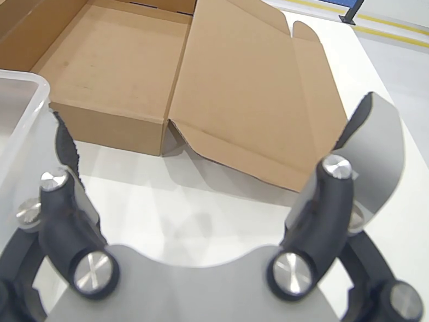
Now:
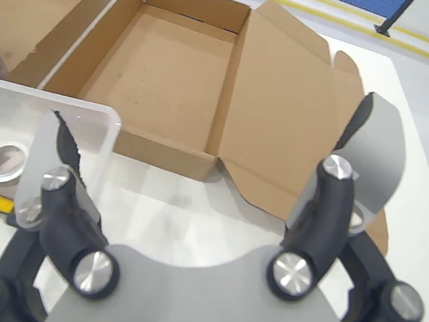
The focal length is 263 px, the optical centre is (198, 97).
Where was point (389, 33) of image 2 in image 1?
[354, 22]
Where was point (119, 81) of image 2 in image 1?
[66, 68]
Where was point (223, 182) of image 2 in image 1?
[184, 154]
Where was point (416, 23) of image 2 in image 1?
[378, 9]
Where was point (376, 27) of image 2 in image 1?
[341, 17]
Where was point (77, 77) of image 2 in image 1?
[17, 66]
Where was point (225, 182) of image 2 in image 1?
[187, 154]
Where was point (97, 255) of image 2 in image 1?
on the gripper
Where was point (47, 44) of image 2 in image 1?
out of view
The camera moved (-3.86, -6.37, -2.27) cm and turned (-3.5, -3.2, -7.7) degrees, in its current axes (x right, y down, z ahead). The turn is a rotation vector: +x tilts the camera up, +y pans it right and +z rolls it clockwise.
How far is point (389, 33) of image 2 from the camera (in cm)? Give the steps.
In image 1: (354, 22)
Lens distortion: too large to triangulate
Depth by eye ≈ 228.8 cm
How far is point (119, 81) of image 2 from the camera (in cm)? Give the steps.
In image 1: (66, 68)
Lens distortion: small
Without the rotation = (66, 68) rotated by (3.5, 3.2, 7.7) degrees = (89, 36)
Shift in y = 36 - 81 = -45 px
Pixels from centre = 36 - 97 = -61 px
Depth = (focal length * move down - pixels from centre * move ahead) / shift = (263 * (-6.37) - (-61) * (-2.27)) / (-45) = (-1675.31 - 138.47) / (-45) = -1813.78 / (-45) = 40.3 cm
